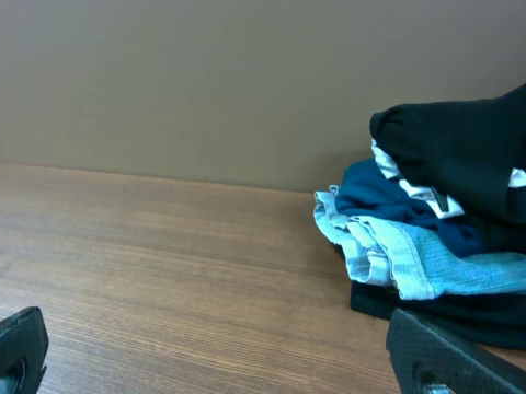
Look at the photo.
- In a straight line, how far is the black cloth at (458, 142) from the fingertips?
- About 36.6 centimetres from the black cloth at (458, 142).
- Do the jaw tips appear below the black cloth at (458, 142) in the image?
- Yes.
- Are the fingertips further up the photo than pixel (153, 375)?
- Yes.
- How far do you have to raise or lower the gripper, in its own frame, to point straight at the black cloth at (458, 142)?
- Move the gripper 2.8 centimetres down.
